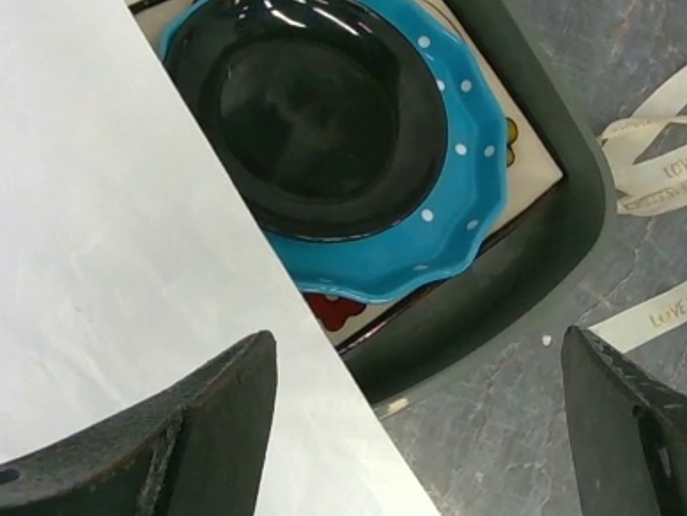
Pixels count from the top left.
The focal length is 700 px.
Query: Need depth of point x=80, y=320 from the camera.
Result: 32.0 cm
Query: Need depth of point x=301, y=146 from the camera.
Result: 36.7 cm
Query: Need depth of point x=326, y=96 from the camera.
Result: 38.0 cm
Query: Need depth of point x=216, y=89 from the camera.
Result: 35.4 cm
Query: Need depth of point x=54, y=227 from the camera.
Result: 32.1 cm
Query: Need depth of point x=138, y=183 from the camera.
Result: 32.4 cm
